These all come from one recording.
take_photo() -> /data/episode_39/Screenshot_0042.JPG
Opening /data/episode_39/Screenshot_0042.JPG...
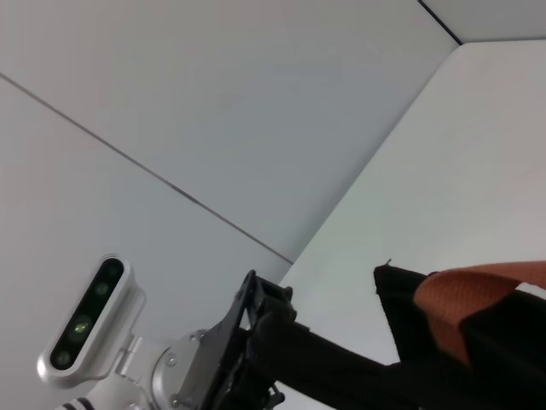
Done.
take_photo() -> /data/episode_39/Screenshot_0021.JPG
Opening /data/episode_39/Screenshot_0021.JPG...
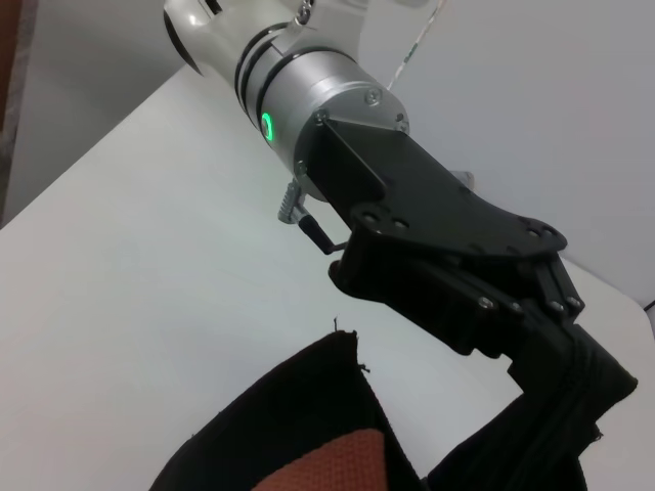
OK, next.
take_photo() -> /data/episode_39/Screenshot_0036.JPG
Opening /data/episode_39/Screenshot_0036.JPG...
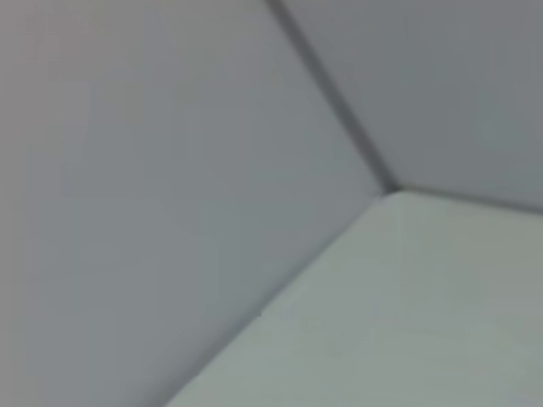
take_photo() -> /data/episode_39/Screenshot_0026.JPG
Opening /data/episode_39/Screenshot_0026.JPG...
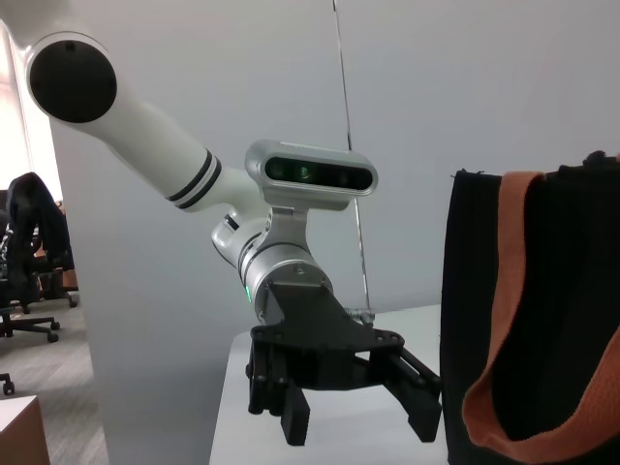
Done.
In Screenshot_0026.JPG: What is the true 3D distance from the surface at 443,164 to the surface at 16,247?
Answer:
around 3.33 metres
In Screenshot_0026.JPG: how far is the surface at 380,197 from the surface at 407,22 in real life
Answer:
around 0.24 metres
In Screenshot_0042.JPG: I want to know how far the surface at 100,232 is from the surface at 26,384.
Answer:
around 0.23 metres
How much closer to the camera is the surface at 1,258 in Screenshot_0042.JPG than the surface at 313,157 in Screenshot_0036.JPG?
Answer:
0.20 metres
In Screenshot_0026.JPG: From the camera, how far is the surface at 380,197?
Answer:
around 0.82 metres
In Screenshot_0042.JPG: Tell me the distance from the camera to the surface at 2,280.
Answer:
around 0.66 metres
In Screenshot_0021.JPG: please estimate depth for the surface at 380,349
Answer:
around 0.49 metres
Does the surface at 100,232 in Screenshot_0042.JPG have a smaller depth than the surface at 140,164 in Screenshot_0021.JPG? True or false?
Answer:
false
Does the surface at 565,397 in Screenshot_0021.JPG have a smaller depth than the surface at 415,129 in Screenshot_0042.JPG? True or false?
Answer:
true
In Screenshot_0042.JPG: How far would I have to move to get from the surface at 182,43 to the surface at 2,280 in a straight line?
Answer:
around 0.37 metres
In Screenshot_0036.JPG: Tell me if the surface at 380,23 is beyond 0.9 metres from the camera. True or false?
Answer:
false
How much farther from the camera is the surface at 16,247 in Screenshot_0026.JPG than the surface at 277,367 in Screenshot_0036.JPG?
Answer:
2.76 metres
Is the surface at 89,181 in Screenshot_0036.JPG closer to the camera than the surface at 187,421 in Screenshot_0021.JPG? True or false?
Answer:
false
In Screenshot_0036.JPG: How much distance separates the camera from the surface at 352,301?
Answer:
around 0.76 metres
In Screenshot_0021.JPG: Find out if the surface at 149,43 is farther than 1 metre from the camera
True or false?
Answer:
false
